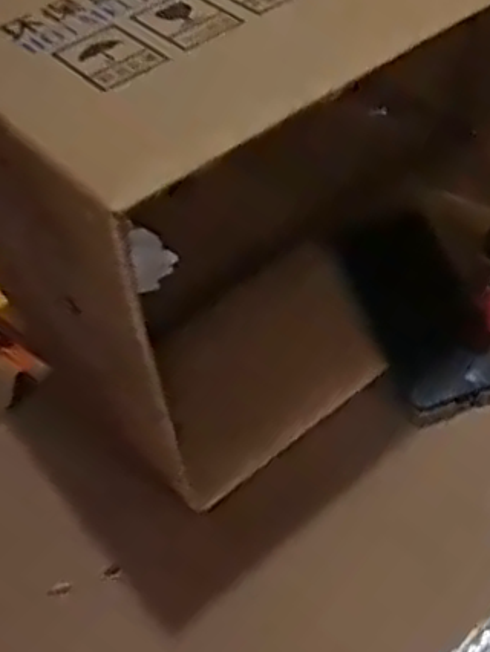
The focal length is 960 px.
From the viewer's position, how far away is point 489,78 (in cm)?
72.3

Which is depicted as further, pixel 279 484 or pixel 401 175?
pixel 401 175

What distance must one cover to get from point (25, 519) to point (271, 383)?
0.567 ft

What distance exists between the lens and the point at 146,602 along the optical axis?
670 mm

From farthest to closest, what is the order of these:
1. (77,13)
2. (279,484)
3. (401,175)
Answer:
(401,175)
(279,484)
(77,13)

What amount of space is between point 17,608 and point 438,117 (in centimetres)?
45.9

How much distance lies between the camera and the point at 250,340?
2.225 feet

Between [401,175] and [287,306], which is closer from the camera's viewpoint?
[287,306]

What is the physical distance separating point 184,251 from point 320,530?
25.8 centimetres

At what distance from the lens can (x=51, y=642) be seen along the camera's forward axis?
653mm

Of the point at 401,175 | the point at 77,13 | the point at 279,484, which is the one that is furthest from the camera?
the point at 401,175

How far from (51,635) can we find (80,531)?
70 millimetres

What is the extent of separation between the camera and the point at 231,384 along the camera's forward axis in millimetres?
665

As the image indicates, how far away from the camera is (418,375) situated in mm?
678

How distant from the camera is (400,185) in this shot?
78.0cm

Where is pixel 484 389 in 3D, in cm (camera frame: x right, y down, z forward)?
(16.7, 4.4, 66.9)

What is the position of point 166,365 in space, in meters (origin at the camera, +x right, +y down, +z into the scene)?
(-0.051, 0.024, 0.671)

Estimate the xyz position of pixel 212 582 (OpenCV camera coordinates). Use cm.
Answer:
(-1.9, 16.9, 68.2)

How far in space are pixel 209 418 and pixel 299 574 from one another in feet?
0.454

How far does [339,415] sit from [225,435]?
0.081m

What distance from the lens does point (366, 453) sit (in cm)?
67.9

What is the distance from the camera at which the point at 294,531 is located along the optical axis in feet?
2.256

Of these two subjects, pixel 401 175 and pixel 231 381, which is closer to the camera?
pixel 231 381
